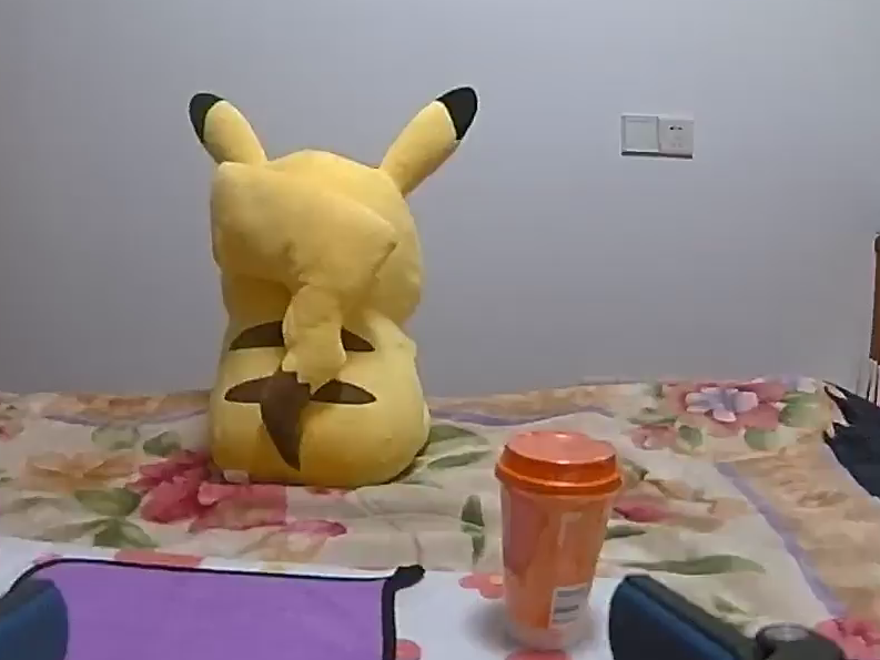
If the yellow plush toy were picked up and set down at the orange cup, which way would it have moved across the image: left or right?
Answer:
right
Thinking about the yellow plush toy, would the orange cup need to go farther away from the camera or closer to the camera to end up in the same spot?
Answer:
farther
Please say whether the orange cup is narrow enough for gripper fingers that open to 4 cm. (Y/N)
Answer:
N
